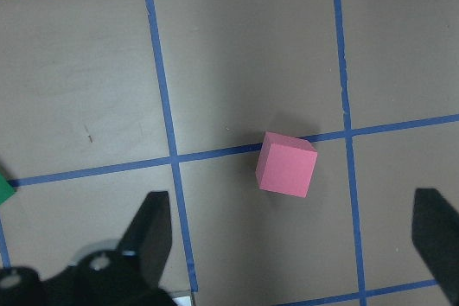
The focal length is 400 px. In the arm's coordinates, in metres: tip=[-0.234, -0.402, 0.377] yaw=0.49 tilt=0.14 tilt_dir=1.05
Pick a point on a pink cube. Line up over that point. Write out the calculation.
Pink cube: pixel (288, 157)
Spot straight below the gripper: (242, 92)
Gap right in the image ≈ 0.050 m
Gap up in the image ≈ -0.073 m
Image right, in the arm's axes = (cos(yaw), sin(yaw)) = (cos(0.49), sin(0.49)) = (0.882, 0.471)
Image up, in the arm's axes = (-sin(yaw), cos(yaw)) = (-0.471, 0.882)
Move = gap right × image right + gap up × image up = 0.050 × (0.882, 0.471) + (-0.073) × (-0.471, 0.882) = (0.078, -0.041) m
Target = tip + move = (-0.234, -0.402) + (0.078, -0.041) = (-0.156, -0.443) m
Distance to move = √(0.078² + (-0.041)²) = 0.088 m
Lined up to begin with (within 0.02 m)? 0.088 ≥ 0.02, so no
